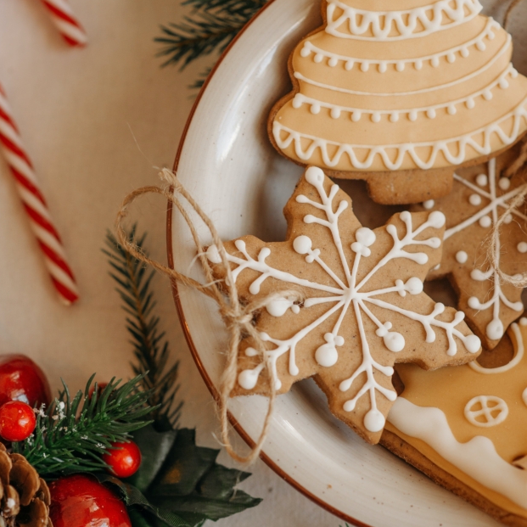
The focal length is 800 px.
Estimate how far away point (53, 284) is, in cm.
36.1
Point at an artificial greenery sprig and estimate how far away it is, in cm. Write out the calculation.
Location: (84, 427)
Endpoints: (28, 460), (147, 389)
Size in pixels = √((147 - 28)² + (460 - 389)²) = 139 px
True size ≈ 5.1 cm
Depth = focal length · true size / size in pixels = 800 · 5.1 / 139 = 29.4 cm
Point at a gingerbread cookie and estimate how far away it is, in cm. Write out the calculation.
Location: (344, 302)
Endpoints: (255, 237), (428, 368)
Size in pixels = √((428 - 255)² + (368 - 237)²) = 217 px
True size ≈ 7.8 cm
Depth = focal length · true size / size in pixels = 800 · 7.8 / 217 = 28.8 cm
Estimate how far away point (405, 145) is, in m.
0.293
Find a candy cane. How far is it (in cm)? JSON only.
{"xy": [3, 109], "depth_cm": 36.0}
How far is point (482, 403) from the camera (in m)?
0.294
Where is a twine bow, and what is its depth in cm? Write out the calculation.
Location: (221, 297)
Endpoints: (159, 174), (265, 439)
Size in pixels = √((265 - 159)² + (439 - 174)²) = 285 px
True size ≈ 9.8 cm
Depth = focal length · true size / size in pixels = 800 · 9.8 / 285 = 27.5 cm
